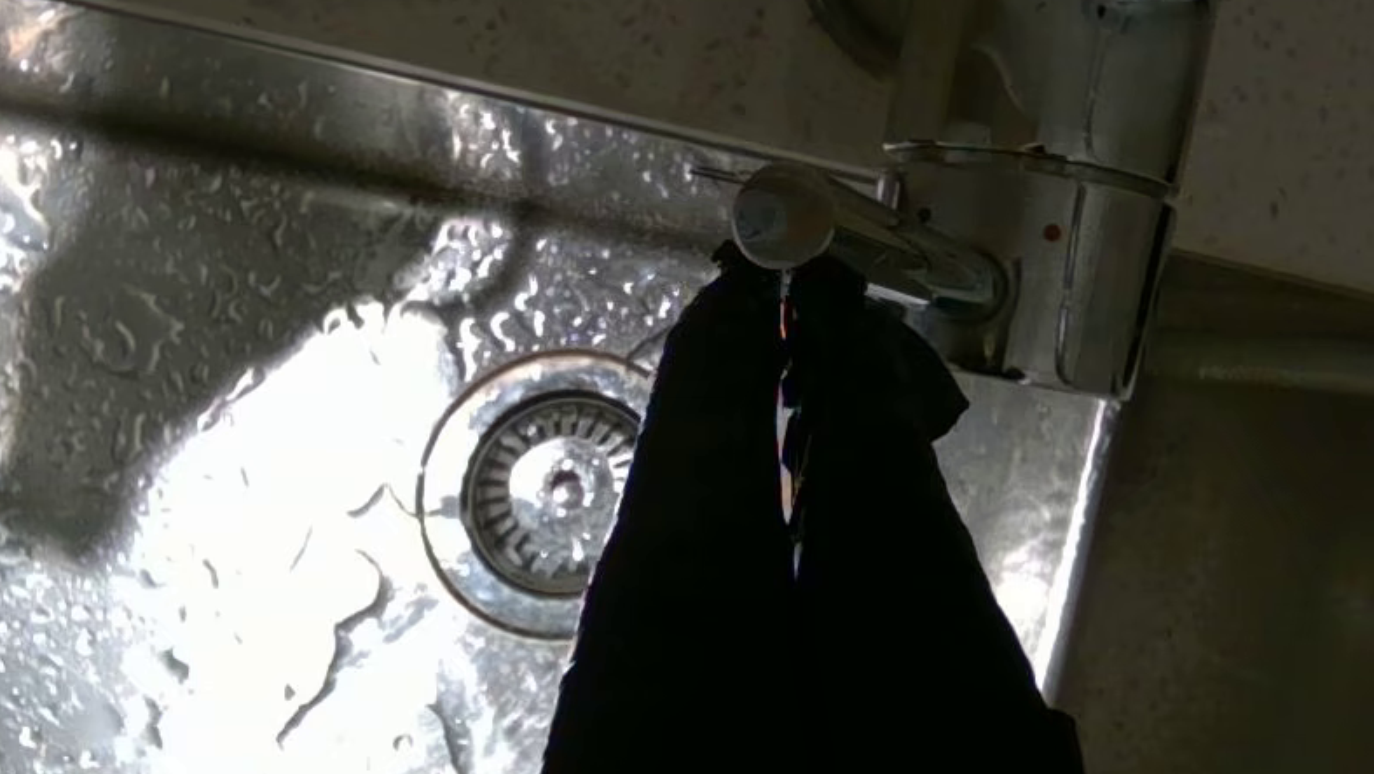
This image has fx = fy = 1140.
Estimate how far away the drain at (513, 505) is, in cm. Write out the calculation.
Actual size ≈ 10.6 cm
Edge pixels: (481, 614), (560, 351)
Size in the image = √((560 − 481)² + (614 − 351)²) = 275 px
Depth = focal length × actual size / size in the image = 1140 × 10.6 / 275 = 43.9 cm
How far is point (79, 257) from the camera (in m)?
0.37
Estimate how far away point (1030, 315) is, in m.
0.17
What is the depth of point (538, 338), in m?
0.42
